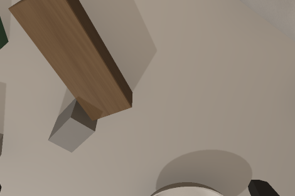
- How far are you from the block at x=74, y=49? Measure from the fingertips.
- About 12.8 centimetres.
